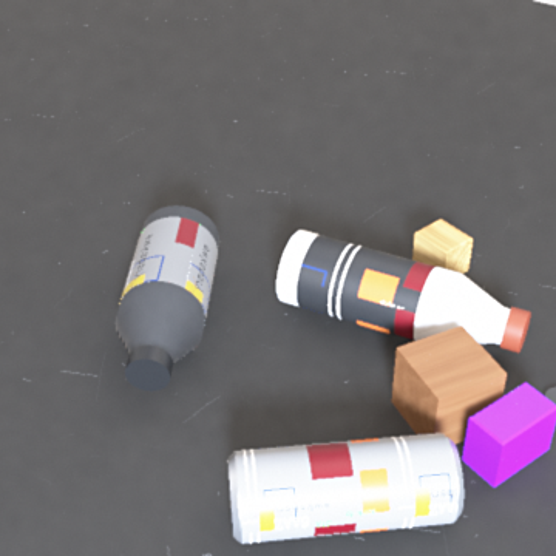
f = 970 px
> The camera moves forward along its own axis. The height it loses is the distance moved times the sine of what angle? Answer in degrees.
Approx. 39°.
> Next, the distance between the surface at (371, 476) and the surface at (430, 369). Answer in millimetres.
Approx. 95 millimetres.
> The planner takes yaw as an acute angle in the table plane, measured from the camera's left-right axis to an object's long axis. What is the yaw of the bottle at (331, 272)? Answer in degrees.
Approx. 25°.
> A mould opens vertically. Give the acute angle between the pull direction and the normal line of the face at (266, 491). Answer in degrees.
Approx. 35°.
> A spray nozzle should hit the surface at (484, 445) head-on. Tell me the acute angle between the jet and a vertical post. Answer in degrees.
Approx. 90°.
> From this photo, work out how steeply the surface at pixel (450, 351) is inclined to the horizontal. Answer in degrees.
Approx. 0°.
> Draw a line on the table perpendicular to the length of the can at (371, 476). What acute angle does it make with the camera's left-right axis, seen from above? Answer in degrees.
Approx. 85°.
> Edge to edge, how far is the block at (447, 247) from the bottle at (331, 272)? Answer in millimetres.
Approx. 29 millimetres.
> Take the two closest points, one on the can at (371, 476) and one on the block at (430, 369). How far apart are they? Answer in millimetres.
Approx. 15 millimetres.
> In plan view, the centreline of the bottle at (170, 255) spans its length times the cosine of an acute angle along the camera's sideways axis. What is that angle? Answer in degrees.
Approx. 86°.
